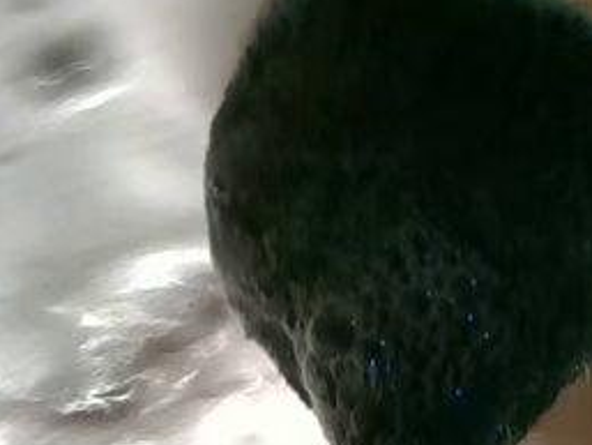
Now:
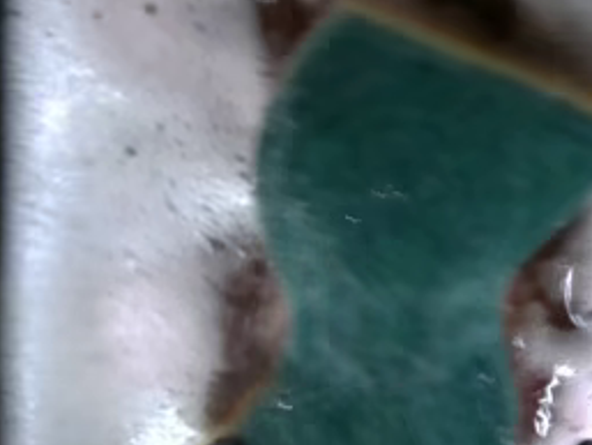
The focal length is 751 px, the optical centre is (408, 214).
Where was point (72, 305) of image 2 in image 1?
out of view
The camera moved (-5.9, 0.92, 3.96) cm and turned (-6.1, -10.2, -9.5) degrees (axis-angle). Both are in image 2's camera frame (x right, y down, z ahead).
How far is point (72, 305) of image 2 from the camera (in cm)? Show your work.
Match in image 1: out of view, so can't triangulate
Estimated depth ≈ 17.6 cm
